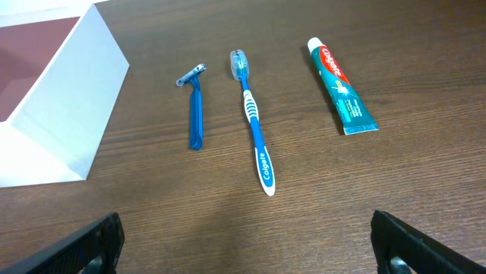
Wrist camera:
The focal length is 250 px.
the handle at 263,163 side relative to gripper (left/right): Right
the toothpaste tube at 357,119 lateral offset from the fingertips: 115 mm right
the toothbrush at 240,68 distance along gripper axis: 239 mm
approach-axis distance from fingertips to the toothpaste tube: 158 mm
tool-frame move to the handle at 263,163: 21 mm right, 48 mm down, 128 mm forward
